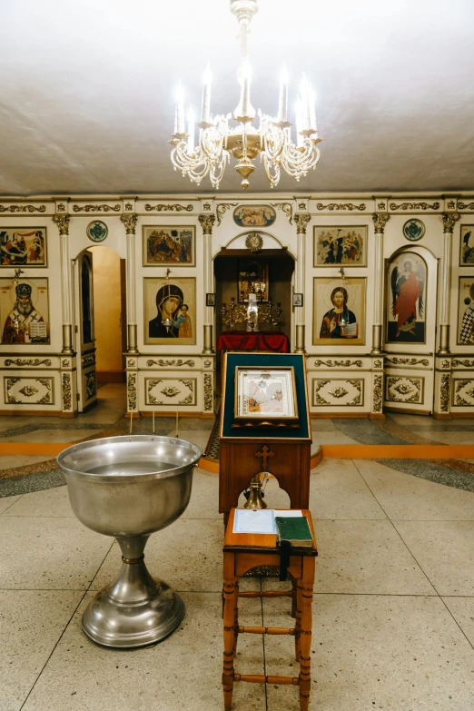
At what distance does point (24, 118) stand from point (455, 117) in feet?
13.4

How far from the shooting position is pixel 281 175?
6637 mm

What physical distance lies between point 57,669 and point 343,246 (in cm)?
672

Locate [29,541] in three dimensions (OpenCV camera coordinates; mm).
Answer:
(-1646, 1476, 3846)

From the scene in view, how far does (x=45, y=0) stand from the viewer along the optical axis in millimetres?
2842

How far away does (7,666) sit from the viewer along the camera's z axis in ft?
8.20

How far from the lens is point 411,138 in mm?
5156

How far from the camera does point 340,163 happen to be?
6.07 metres

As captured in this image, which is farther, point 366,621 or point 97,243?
point 97,243

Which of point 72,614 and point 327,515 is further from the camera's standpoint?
point 327,515

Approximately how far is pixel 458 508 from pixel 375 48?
12.7 ft

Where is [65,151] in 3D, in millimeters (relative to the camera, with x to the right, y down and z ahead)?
(-1964, -2344, 5562)

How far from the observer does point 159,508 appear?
2.60 metres

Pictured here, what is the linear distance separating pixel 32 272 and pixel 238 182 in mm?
3658

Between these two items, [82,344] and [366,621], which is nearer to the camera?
[366,621]

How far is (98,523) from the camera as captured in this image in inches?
101

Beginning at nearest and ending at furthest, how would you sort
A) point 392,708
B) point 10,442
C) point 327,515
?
1. point 392,708
2. point 327,515
3. point 10,442

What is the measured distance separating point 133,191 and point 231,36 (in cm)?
450

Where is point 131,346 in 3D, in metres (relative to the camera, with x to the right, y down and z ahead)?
(-1.72, -0.15, 7.91)

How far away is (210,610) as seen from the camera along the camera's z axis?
9.73ft

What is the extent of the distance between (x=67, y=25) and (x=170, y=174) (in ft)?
11.3

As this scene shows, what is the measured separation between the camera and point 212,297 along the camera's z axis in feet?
25.4

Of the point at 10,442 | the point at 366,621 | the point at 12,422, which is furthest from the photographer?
the point at 12,422
